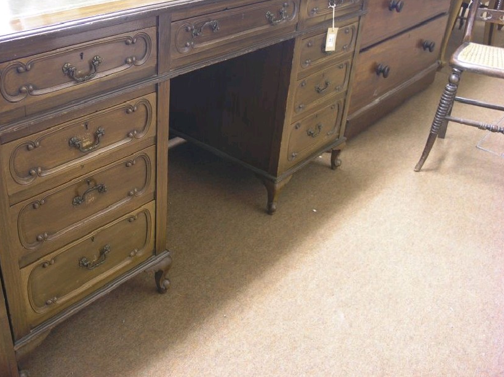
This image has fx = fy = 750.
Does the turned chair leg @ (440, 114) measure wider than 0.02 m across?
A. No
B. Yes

B

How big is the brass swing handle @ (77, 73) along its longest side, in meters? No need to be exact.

0.1 m

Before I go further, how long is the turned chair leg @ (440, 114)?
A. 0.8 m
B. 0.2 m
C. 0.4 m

C

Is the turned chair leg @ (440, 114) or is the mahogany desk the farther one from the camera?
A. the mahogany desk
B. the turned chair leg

B

